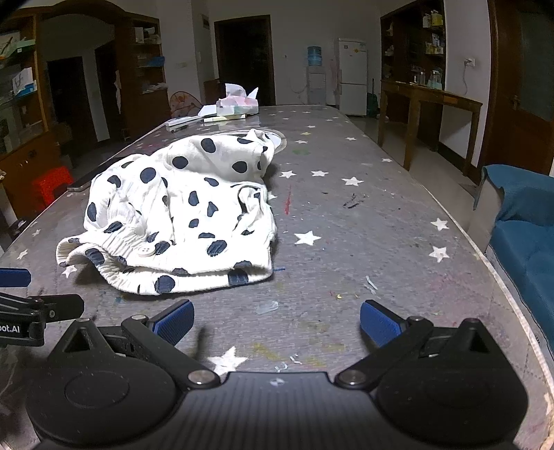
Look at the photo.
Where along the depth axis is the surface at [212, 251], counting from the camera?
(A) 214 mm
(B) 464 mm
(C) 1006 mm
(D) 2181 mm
(A)

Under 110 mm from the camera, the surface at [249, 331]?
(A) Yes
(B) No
(B)

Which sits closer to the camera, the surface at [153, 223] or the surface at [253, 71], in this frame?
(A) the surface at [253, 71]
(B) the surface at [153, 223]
(B)

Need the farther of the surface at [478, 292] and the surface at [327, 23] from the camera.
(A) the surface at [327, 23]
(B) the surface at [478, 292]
(A)

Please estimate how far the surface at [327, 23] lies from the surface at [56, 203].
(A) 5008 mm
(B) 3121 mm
(A)

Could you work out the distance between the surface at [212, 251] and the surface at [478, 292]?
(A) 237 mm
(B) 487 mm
(A)

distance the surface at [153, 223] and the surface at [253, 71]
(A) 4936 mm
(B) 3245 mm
(A)

